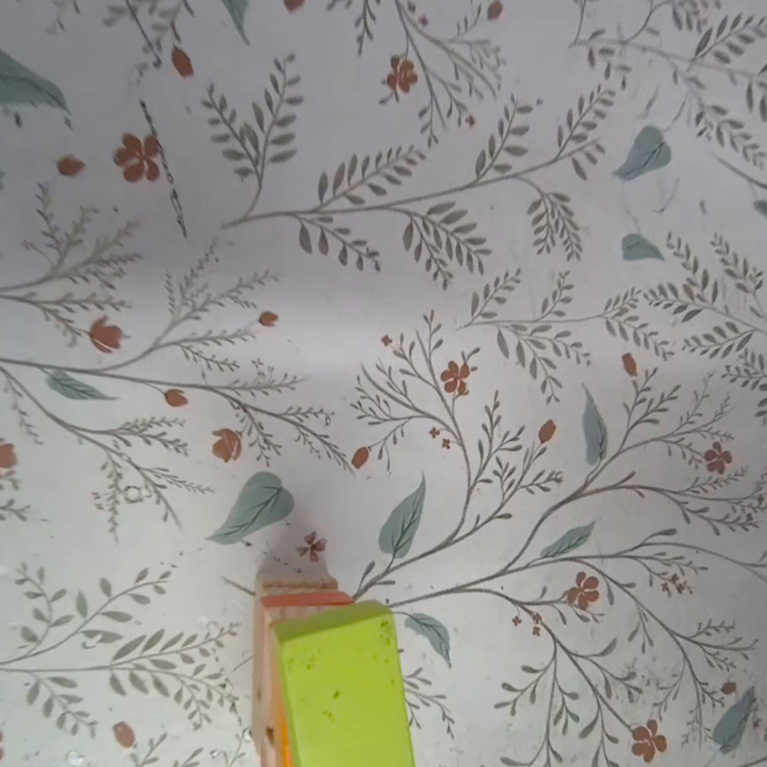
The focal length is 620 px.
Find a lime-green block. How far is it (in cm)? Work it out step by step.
Location: (337, 647)
Endpoints: (292, 752), (409, 734)
Apparent size = sqrt((409 - 292)^2 + (752 - 734)^2) = 118 px
True size: about 3.0 cm
Depth = focal length * true size / apparent size = 620 * 3.0 / 118 = 15.8 cm
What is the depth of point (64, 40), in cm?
21.6
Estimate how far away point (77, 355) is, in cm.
22.0
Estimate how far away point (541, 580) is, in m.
0.27
